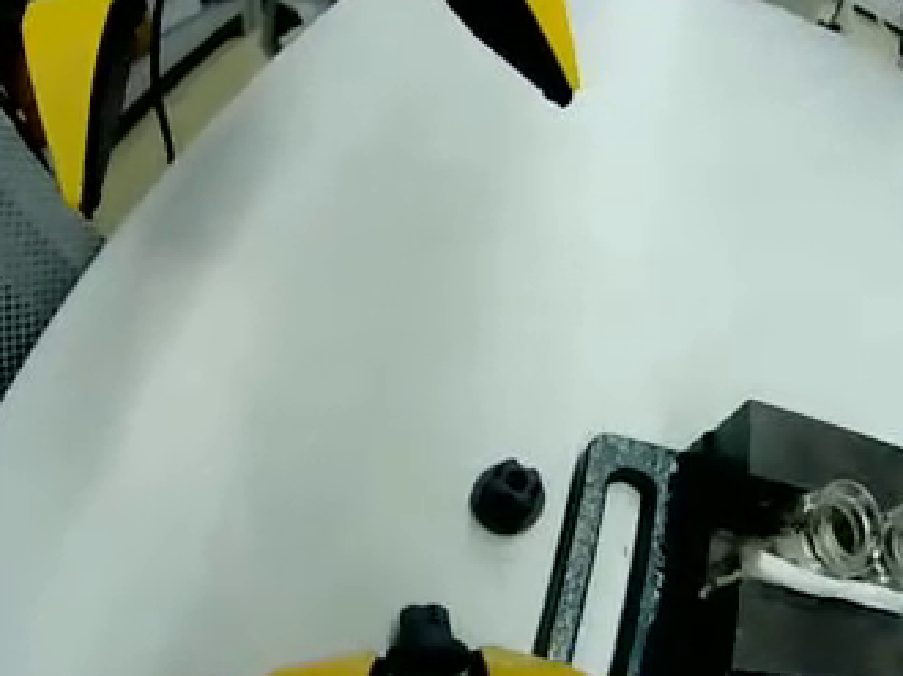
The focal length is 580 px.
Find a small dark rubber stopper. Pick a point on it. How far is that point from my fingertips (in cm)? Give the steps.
Where the fingertips would meet: at (430, 644), depth ≈ 12.5 cm
Small dark rubber stopper: at (510, 491), depth ≈ 13.7 cm
Forward = object depth - fingertip depth = 13.7 - 12.5 = 1.2 cm
Right of the fingertips ≈ 1.9 cm
Down from the fingertips ≈ -3.5 cm
Straight-line distance = √(forward² + right² + down²) = √(1.2² + 1.9² + (-3.5)²) = 4.2 cm
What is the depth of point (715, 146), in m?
0.237
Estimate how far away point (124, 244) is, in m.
0.196
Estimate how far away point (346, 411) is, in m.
0.161
